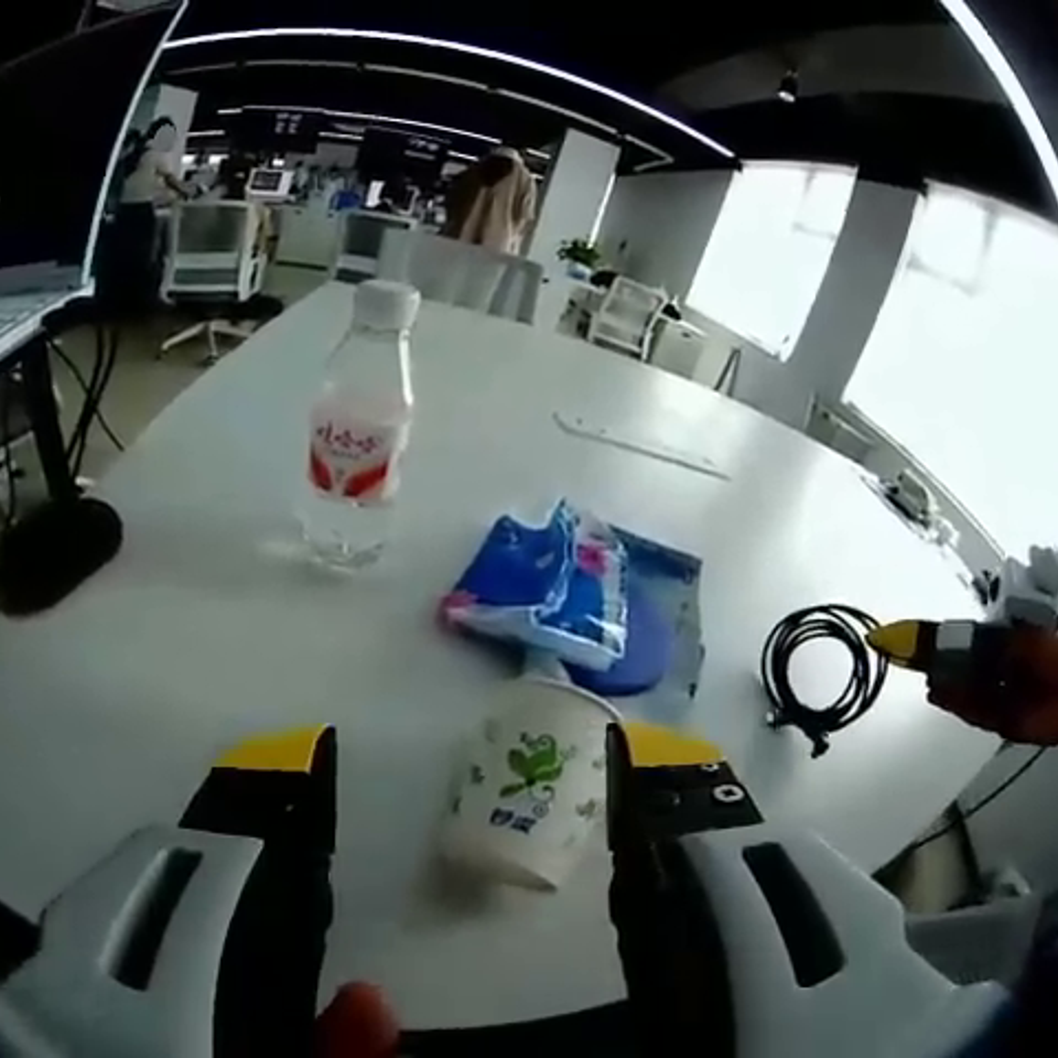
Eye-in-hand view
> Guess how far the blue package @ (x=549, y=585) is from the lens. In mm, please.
276 millimeters
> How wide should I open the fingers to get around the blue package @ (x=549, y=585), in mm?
106 millimeters
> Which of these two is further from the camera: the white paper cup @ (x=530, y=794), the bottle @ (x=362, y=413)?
The bottle
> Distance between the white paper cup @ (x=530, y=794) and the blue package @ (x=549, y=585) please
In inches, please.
5.6 inches
